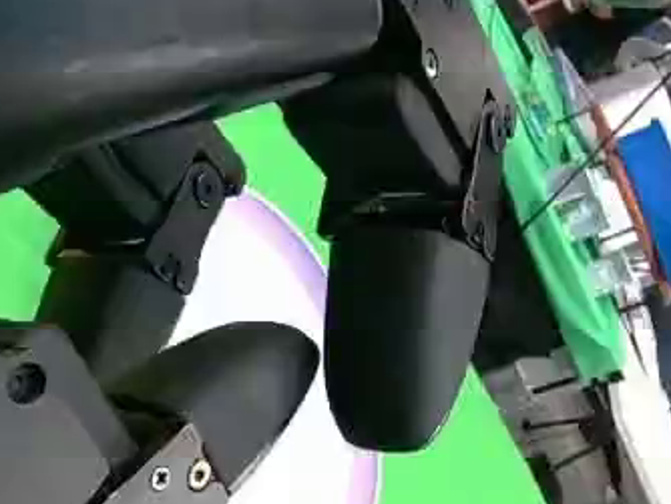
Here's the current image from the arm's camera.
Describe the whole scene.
A black, jointed robot hand fills much of the view, with its fingers over a round white surface with a pale purple rim on a bright green background. At the right, beyond the green area, is a cluttered background with clear objects, dark legs or rods and a patch of blue.
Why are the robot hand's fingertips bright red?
They aren't red; they're black.
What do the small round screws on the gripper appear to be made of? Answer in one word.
Metal
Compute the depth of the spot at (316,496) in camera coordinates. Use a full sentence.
Relative to the camera, the spot at (316,496) sits at a depth of 40.0 cm.
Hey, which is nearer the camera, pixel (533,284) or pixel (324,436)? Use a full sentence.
Between pixel (533,284) and pixel (324,436), the one closer to the camera is pixel (324,436).
